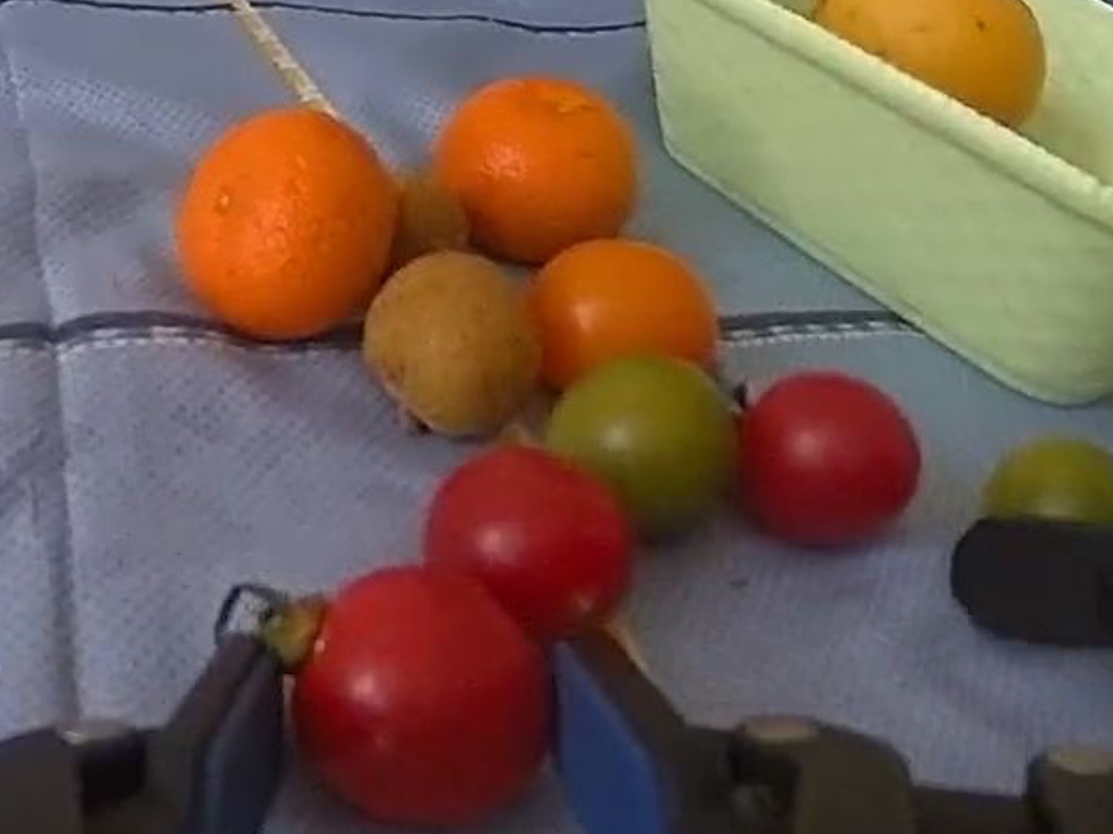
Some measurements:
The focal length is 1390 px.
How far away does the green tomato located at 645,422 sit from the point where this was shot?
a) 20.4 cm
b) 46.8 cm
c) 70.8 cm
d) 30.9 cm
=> a
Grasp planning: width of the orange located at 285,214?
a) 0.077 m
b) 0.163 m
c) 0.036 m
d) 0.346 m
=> c
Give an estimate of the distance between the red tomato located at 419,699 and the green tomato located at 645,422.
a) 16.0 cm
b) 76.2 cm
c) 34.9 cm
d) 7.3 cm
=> d
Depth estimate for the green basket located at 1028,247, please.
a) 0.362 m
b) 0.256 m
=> b
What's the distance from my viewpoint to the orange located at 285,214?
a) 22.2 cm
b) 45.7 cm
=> a
